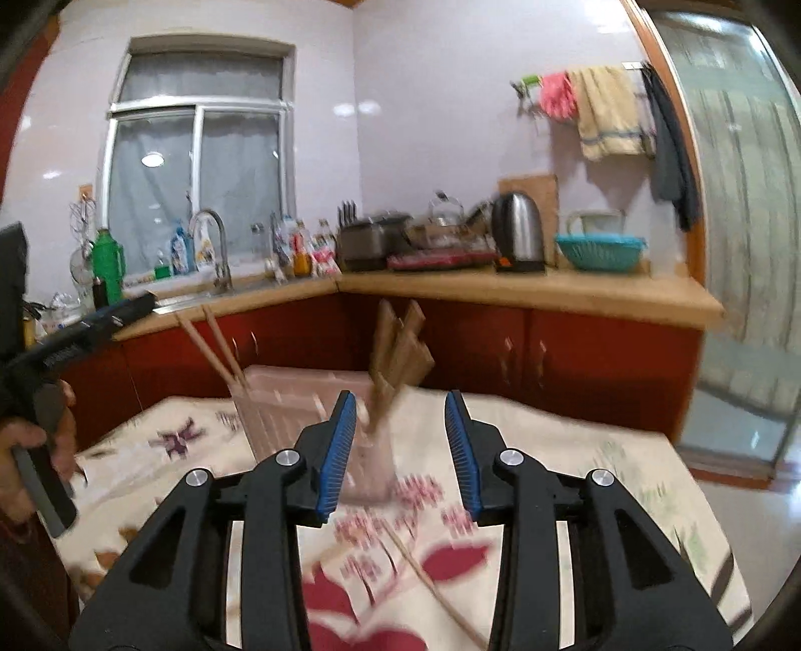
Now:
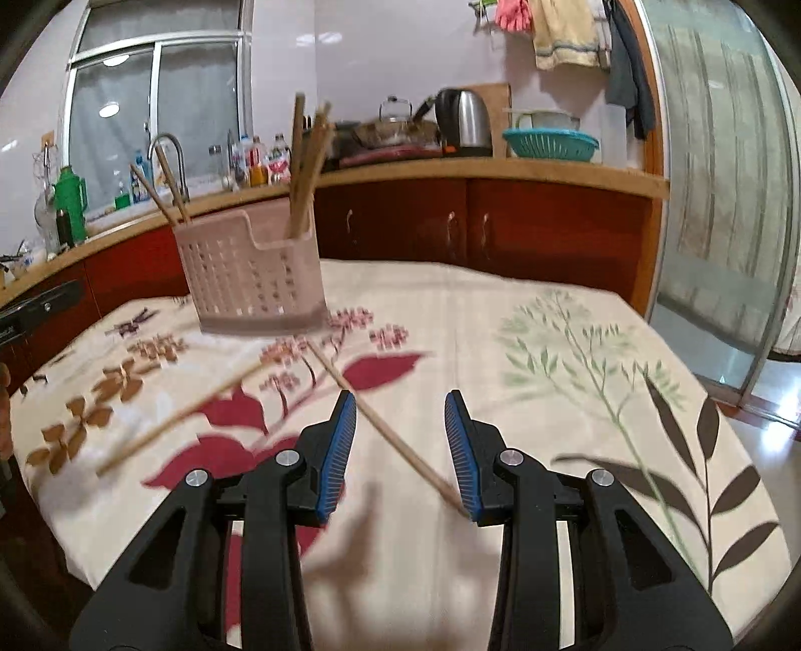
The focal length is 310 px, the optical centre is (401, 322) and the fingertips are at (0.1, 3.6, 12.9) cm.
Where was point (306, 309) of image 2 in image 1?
[380, 489]
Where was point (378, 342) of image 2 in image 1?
[451, 526]
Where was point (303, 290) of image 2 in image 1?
[376, 470]
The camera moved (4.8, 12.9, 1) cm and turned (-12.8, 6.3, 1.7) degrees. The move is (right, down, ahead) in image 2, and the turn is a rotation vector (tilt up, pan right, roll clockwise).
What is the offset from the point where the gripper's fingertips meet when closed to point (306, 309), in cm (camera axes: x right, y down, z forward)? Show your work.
Match in image 1: (380, 489)
Lens distortion: too large to triangulate
Depth by eye ≈ 32.5 cm
Right of the camera ≈ -10.3 cm
Down from the camera ≈ -1.4 cm
From the fingertips = (right, down, depth) - fingertips = (-10.3, -1.4, 32.5) - (0.1, 3.6, 12.9) = (-10.4, -5.0, 19.6) cm
Between the fingers? no
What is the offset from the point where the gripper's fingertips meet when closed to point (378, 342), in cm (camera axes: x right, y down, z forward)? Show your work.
Match in image 1: (451, 526)
Lens distortion: too large to triangulate
Depth by eye ≈ 30.8 cm
Right of the camera = (x - centre x) * depth / focal length = (378 - 401) * 30.8 / 310 = -2.3 cm
Down from the camera = (y - centre y) * depth / focal length = (342 - 322) * 30.8 / 310 = 2.0 cm
From the fingertips = (right, down, depth) - fingertips = (-2.3, 2.0, 30.8) - (0.1, 3.6, 12.9) = (-2.4, -1.6, 17.9) cm
Between the fingers? no
